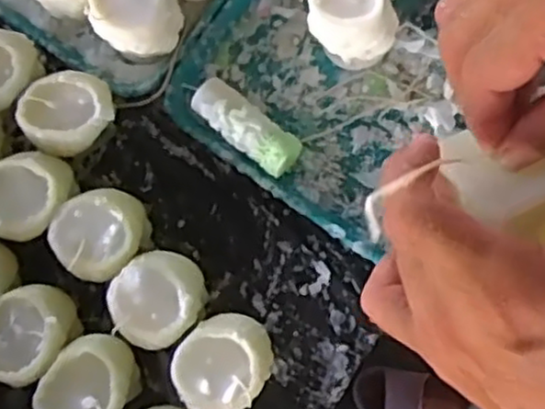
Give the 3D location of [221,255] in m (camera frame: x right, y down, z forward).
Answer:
(-0.046, 0.045, 0.655)

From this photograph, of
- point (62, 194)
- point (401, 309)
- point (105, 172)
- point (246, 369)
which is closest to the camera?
point (401, 309)

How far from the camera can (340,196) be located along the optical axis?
0.649 metres

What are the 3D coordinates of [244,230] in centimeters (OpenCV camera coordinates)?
(-2.5, 2.3, 65.3)

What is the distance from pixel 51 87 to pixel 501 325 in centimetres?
50.2

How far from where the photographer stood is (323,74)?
0.663 meters

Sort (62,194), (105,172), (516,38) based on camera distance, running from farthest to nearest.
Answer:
(105,172), (62,194), (516,38)

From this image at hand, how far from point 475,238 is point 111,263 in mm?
423

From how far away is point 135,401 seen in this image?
2.117ft

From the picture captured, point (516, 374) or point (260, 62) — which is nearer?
point (516, 374)

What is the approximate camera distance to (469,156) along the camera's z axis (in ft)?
0.906

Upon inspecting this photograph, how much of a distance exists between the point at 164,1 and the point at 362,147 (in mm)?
219

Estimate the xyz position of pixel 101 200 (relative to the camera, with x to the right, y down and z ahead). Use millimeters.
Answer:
(-141, -4, 609)

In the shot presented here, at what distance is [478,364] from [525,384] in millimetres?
16

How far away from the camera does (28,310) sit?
0.605 metres

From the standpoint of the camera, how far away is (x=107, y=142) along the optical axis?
2.260 ft

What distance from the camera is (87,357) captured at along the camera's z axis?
583 mm

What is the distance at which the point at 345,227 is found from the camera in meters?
0.622

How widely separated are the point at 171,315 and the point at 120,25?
0.240 meters

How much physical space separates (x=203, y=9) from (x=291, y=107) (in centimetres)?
12.8

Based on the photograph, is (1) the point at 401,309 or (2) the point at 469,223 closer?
(2) the point at 469,223

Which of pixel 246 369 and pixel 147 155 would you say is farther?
pixel 147 155

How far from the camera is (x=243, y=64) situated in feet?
2.220
